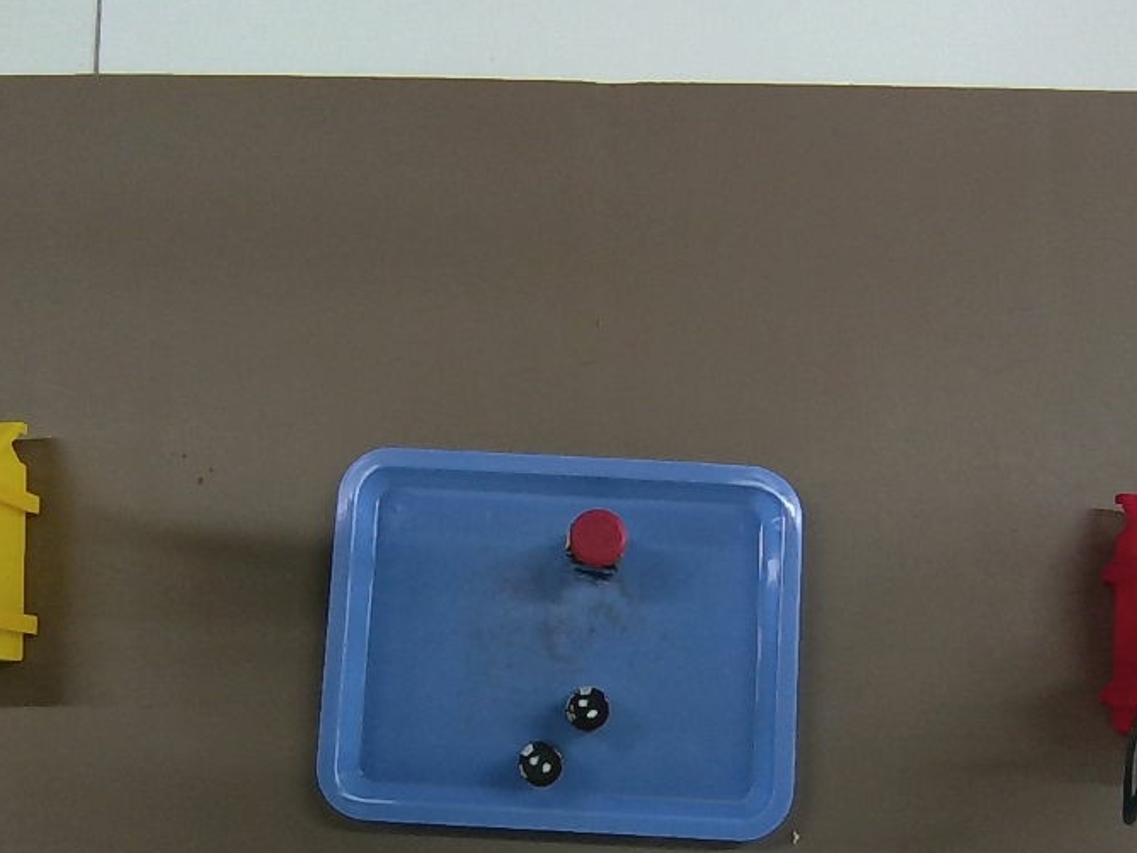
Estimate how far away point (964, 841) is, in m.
0.839
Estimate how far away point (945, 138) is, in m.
0.893
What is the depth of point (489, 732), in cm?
84.4
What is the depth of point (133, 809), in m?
0.840
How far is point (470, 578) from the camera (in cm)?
85.3
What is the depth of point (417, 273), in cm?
88.6
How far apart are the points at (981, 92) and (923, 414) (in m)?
0.256
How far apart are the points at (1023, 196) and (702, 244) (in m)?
0.248
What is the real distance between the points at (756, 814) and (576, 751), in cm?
13.6
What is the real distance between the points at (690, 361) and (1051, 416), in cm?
27.4
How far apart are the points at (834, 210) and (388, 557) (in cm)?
42.9
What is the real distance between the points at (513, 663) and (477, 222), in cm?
33.6
